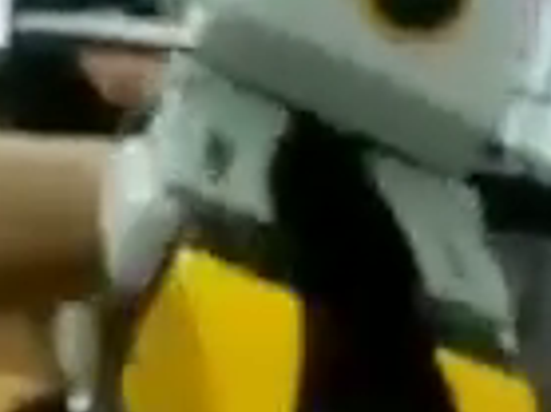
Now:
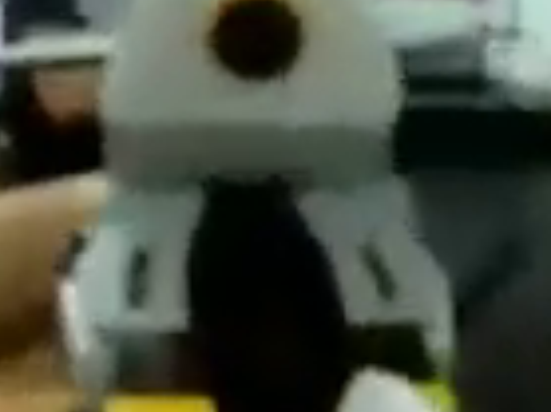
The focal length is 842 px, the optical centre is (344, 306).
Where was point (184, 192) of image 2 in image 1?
moved
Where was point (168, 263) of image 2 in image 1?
moved
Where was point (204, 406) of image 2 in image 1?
moved
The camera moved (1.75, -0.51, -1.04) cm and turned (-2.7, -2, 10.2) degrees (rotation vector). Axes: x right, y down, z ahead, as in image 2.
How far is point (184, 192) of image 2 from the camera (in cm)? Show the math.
Match in image 1: it moved, so can't triangulate
Depth by eye ≈ 22.0 cm
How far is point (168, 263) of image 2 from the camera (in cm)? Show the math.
Match in image 1: it moved, so can't triangulate
Depth by eye ≈ 19.5 cm
